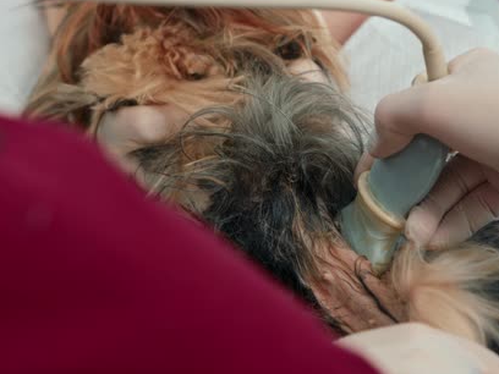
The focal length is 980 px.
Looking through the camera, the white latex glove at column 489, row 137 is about 0.55 m away.
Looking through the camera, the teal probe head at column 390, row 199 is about 0.61 m away.
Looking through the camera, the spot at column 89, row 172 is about 0.34 m away.
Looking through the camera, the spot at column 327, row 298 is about 0.61 m away.
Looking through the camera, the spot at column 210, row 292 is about 0.36 m away.
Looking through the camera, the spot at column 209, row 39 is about 0.72 m away.
